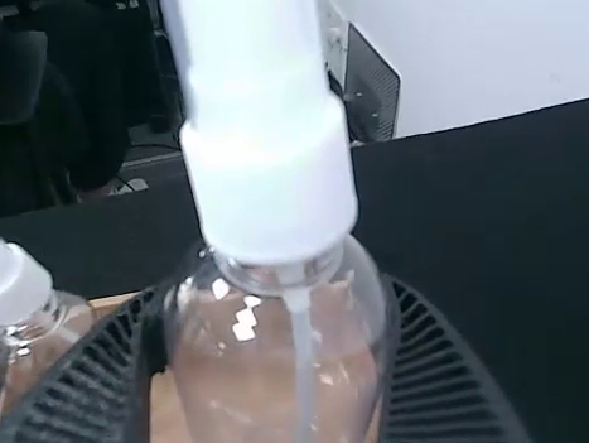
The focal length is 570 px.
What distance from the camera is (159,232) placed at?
1.197 ft

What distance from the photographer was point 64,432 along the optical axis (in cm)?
8.9

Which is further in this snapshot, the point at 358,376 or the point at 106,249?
the point at 106,249

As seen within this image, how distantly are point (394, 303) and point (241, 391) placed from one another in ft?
0.12

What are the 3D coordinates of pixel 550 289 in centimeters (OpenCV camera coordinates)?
(13.3, 3.5, 31.1)

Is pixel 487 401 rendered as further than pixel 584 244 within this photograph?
No

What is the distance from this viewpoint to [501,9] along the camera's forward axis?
26.60 inches

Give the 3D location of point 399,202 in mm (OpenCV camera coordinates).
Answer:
(65, -12, 363)

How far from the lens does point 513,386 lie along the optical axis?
274 millimetres

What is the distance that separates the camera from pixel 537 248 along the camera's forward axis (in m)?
0.33

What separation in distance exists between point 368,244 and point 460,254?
0.05 metres

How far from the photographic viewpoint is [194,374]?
113 mm

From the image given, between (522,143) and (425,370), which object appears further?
(522,143)

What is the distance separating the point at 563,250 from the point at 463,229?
53 millimetres

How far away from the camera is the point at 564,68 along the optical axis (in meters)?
0.59

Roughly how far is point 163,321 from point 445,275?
23.1cm

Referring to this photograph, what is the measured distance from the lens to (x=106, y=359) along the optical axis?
103mm

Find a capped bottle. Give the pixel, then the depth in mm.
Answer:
(276, 418), 113 mm
